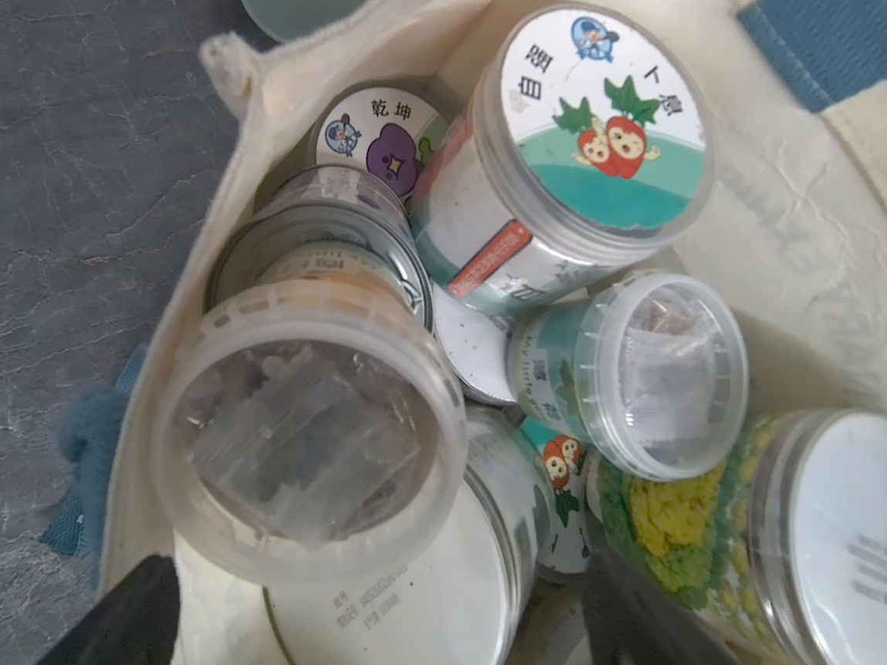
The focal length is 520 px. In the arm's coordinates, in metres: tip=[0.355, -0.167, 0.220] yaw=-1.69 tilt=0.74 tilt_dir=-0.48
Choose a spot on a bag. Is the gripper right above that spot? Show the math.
Bag: pixel (808, 232)
Where the gripper would land: (262, 459)
Gap right in the picture ≈ 0.180 m
Gap up in the picture ≈ 0.087 m
Picture right, in the arm's axes = (cos(yaw), sin(yaw)) = (cos(-1.69), sin(-1.69)) = (-0.119, -0.993)
Picture up, in the arm's axes = (-sin(yaw), cos(yaw)) = (0.993, -0.119)
Move = gap right × picture right + gap up × picture up = 0.180 × (-0.119, -0.993) + 0.087 × (0.993, -0.119) = (0.065, -0.189) m
Target = tip + move = (0.355, -0.167) + (0.065, -0.189) = (0.420, -0.356) m
Length of the move = √(0.065² + (-0.189)²) = 0.200 m
Lined up (within 0.02 m)? 0.200 ≥ 0.02, so no
